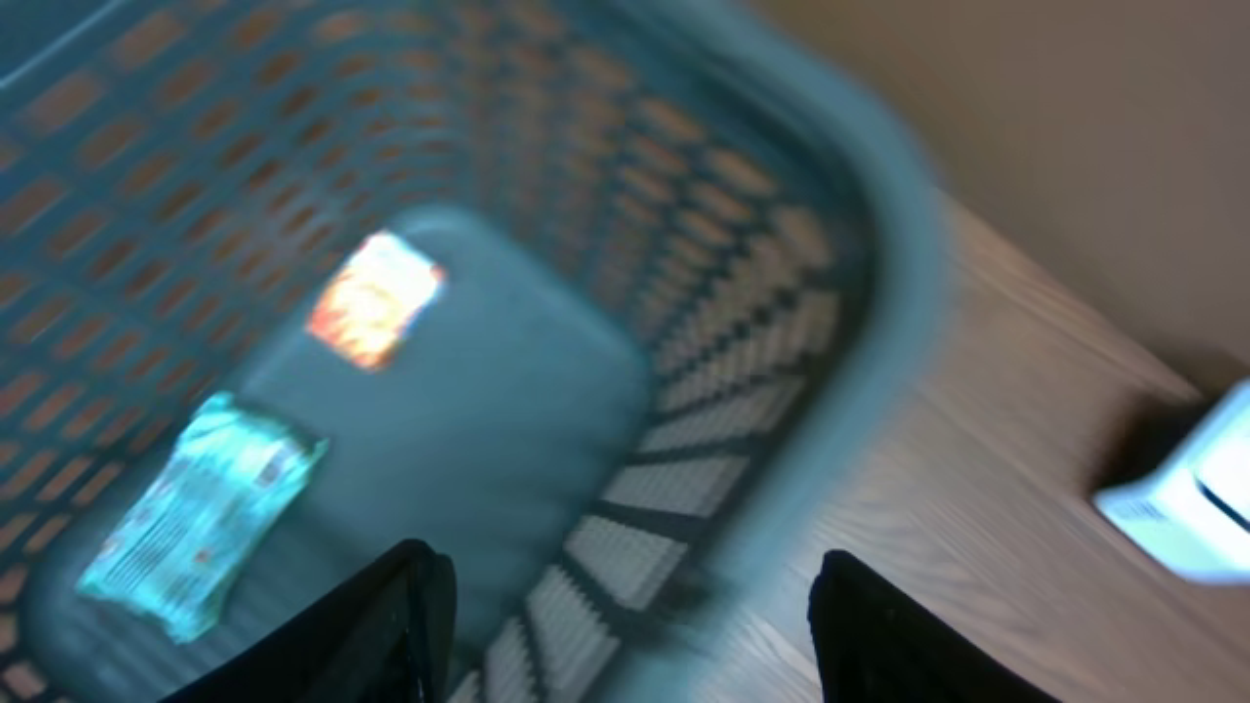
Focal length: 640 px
<question>What would you say the width of the teal packet is? Measure in centimetres. Roughly is fine.</question>
<answer>Approximately 7 cm</answer>
